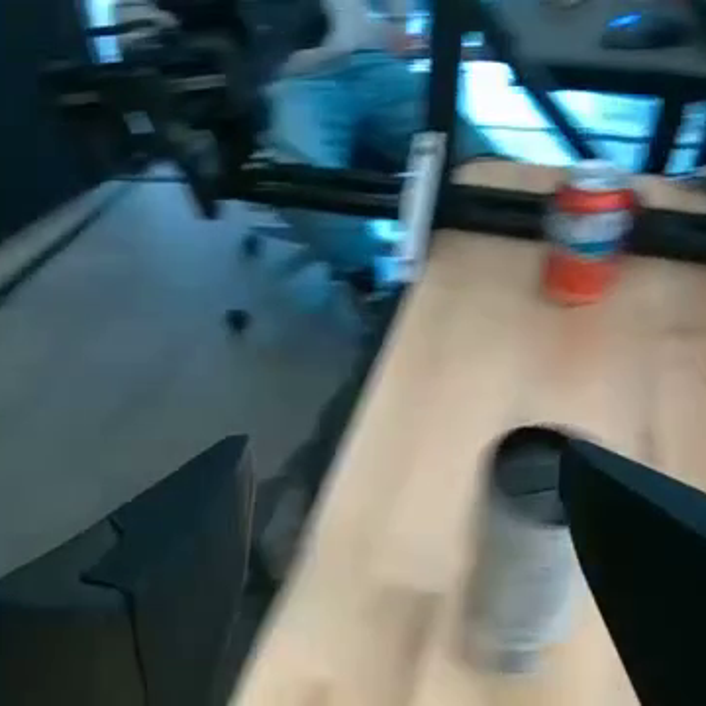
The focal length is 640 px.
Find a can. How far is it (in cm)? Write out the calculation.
Location: (589, 216)
Opposite edges: (562, 303), (606, 162)
Apparent size = √((606 - 562)² + (303 - 162)²) = 148 px
Physical size ≈ 12.9 cm
Depth = focal length × physical size / apparent size = 640 × 12.9 / 148 = 55.8 cm
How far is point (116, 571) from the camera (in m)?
0.06
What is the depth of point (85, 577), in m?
0.06
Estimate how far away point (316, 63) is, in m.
1.53
